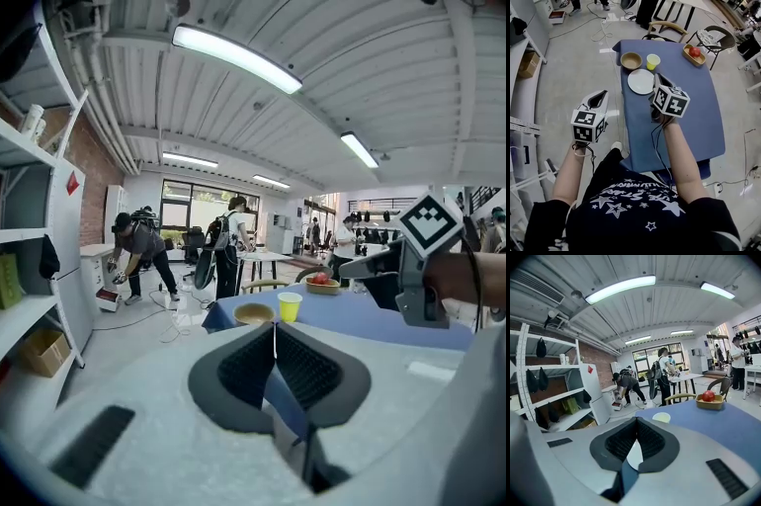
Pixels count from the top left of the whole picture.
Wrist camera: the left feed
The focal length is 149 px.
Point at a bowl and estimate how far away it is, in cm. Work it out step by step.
Location: (253, 315)
Edge pixels: (233, 313), (275, 313)
Span in pixels = 275 - 233 = 42 px
Real span ~ 12.0 cm
Distance from the camera = focal length * real span / span in pixels = 149 * 12.0 / 42 = 42.6 cm
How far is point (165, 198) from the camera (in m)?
3.848
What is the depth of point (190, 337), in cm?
125.3
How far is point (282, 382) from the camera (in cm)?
21.8
